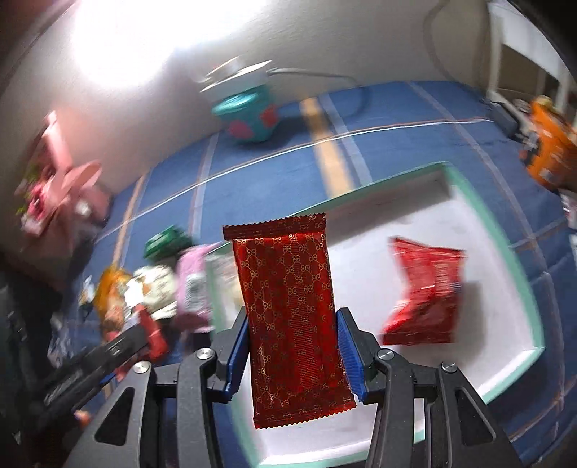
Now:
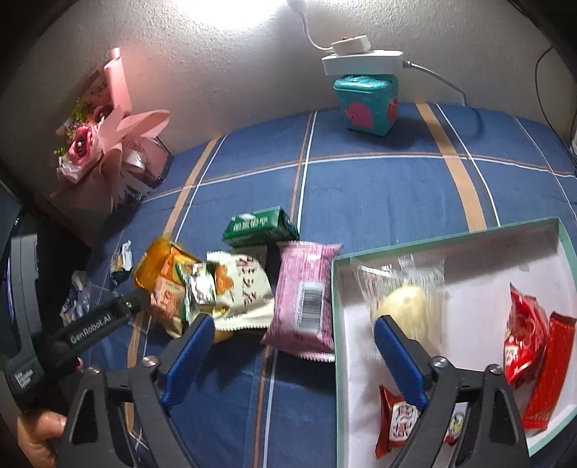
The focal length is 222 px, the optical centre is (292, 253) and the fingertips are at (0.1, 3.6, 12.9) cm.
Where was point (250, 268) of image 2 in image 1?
[164, 274]
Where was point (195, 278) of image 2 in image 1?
[128, 290]
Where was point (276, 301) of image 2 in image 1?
[176, 293]
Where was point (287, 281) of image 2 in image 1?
[181, 277]
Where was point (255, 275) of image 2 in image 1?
[168, 278]
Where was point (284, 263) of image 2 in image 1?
[181, 265]
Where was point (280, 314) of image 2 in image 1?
[178, 302]
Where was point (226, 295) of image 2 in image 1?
[147, 297]
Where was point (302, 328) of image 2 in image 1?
[190, 309]
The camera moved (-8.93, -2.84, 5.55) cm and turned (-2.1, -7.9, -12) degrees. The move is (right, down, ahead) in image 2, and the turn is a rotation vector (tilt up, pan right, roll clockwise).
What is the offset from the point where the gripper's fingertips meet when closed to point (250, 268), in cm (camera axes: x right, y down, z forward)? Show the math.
In image 1: (164, 274)
Lens distortion: too large to triangulate
Estimated depth ≈ 21.6 cm
Right of the camera = (x − centre x) × depth / focal length = (250 − 292) × 21.6 / 222 = -4.1 cm
Down from the camera = (y − centre y) × depth / focal length = (268 − 253) × 21.6 / 222 = 1.5 cm
Offset = (right, down, depth) − fingertips = (-4.1, 1.5, 21.6) − (0.1, 3.6, 12.9) = (-4.2, -2.1, 8.7) cm
Between the fingers? no
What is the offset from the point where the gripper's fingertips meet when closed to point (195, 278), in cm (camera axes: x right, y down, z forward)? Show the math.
In image 1: (128, 290)
Lens distortion: too large to triangulate
Estimated depth ≈ 21.1 cm
Right of the camera ≈ -9.8 cm
Down from the camera ≈ 2.6 cm
Offset = (right, down, depth) − fingertips = (-9.8, 2.6, 21.1) − (0.1, 3.6, 12.9) = (-9.9, -1.0, 8.2) cm
Between the fingers? no
